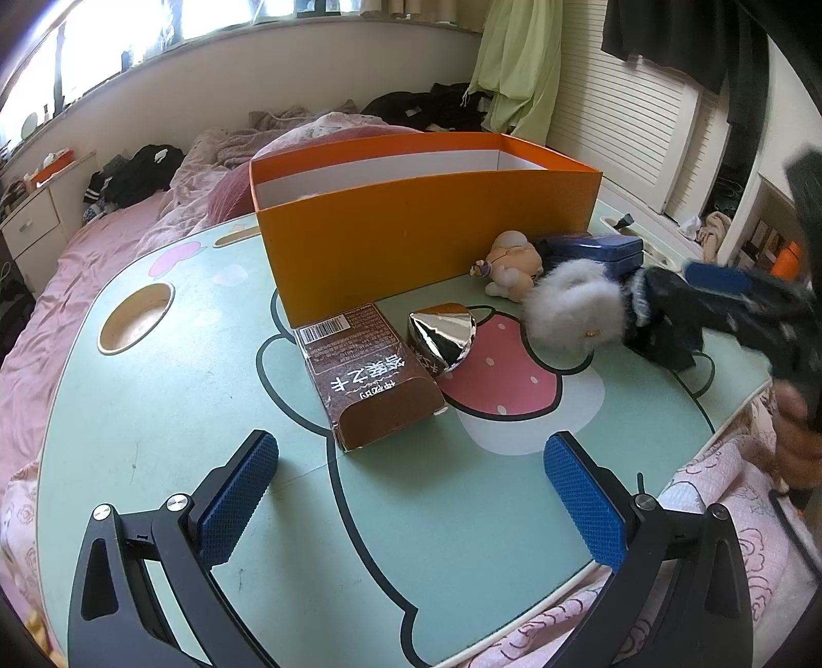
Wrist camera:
As for the small plush toy at x=512, y=262 and the white fluffy pompom at x=575, y=308, the farther away is the small plush toy.
The silver-foil wedge at x=445, y=338 has a depth from the camera of 0.125 metres.
The orange box at x=426, y=226 appears at a camera distance of 0.154 metres.
To grasp the brown carton at x=369, y=380, the gripper must open about 0.039 metres.
